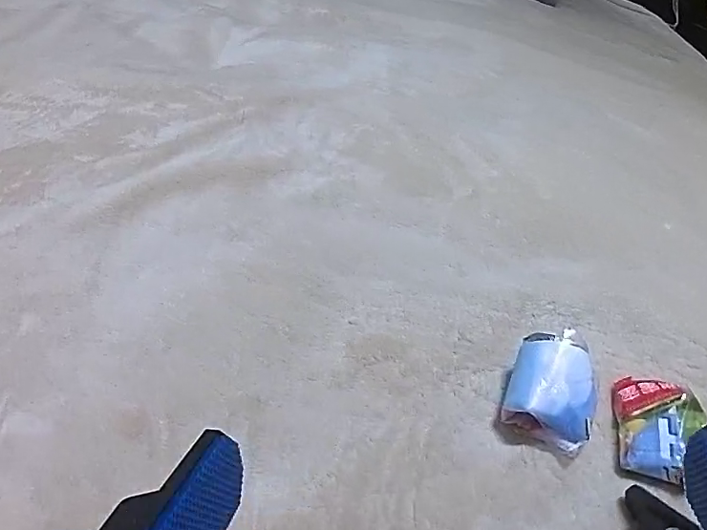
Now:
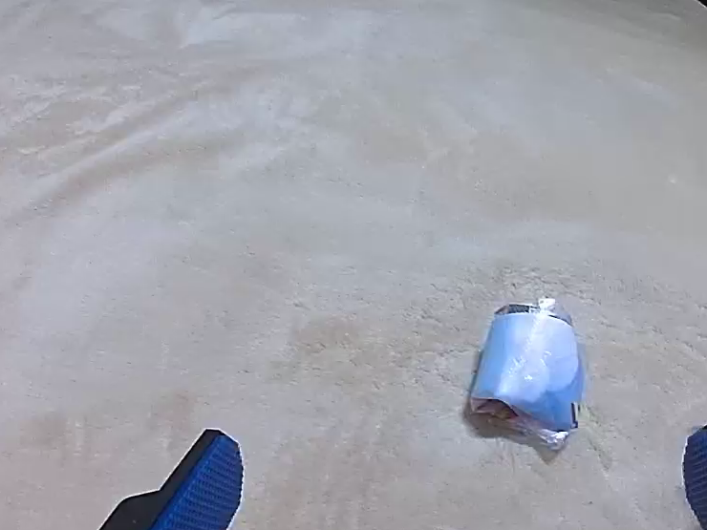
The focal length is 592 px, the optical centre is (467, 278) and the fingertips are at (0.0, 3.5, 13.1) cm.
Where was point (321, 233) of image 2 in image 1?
[367, 259]
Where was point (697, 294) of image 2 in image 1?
[688, 330]
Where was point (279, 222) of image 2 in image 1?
[329, 247]
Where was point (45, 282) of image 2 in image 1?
[115, 287]
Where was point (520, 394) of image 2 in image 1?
[546, 408]
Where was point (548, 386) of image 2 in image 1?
[569, 403]
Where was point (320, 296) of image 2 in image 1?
[370, 316]
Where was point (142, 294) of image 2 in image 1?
[212, 305]
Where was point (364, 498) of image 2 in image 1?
[417, 490]
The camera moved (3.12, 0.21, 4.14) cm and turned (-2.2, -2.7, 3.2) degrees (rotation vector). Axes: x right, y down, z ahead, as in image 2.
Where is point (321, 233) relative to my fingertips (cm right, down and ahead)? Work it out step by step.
Match in image 1: (367, 259)
Lens distortion: small
Corrected for the turn = (367, 259) rotated by (2.2, 2.7, -3.2) degrees = (394, 241)
Parallax in x = 394 - 321 = 73 px
Pixels from centre = 394 - 467 = -73 px
Depth = (focal length × move right - pixels from centre × move ahead) / parallax = (592 × 3.12 - (-73) × 4.14) / 73 = (1847.04 - (-302.22)) / 73 = 2149.26 / 73 = 29.4 cm
Right of the camera = (x - centre x) × depth / focal length = (321 - 467) × 29.4 / 592 = -7.3 cm
Down from the camera = (y - centre y) × depth / focal length = (233 - 278) × 29.4 / 592 = -2.2 cm
Offset = (right, down, depth) - fingertips = (-7.3, -2.2, 29.4) - (0.0, 3.5, 13.1) = (-7.3, -5.7, 16.3) cm
Would the fingertips close on that exact spot? no
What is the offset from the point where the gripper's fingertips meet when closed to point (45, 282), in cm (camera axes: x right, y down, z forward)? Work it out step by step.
Match in image 1: (115, 287)
Lens distortion: too large to triangulate
Estimated depth ≈ 21.5 cm
Right of the camera ≈ -18.8 cm
Down from the camera ≈ 0.2 cm
Offset = (right, down, depth) - fingertips = (-18.8, 0.2, 21.5) - (0.0, 3.5, 13.1) = (-18.8, -3.3, 8.4) cm
Would the fingertips close on that exact spot? no
